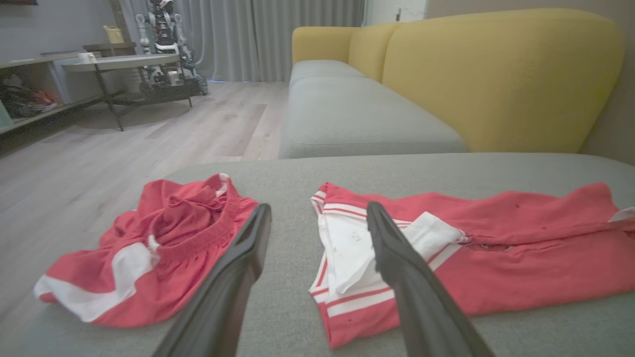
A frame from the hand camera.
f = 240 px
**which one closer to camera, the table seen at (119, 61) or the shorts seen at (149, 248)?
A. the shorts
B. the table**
A

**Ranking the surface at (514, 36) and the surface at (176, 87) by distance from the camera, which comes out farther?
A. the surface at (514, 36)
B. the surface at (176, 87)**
B

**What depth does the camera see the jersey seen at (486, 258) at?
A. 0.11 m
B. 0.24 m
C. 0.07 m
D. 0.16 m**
B

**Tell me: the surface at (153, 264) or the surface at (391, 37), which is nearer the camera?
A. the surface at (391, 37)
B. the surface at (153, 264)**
B

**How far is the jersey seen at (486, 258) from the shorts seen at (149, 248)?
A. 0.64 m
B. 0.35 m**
B

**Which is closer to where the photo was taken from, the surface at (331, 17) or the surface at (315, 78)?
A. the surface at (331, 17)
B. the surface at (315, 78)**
B

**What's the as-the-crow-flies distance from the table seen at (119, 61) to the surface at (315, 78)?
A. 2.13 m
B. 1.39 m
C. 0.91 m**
B

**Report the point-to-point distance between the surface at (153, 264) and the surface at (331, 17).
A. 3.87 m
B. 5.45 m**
A

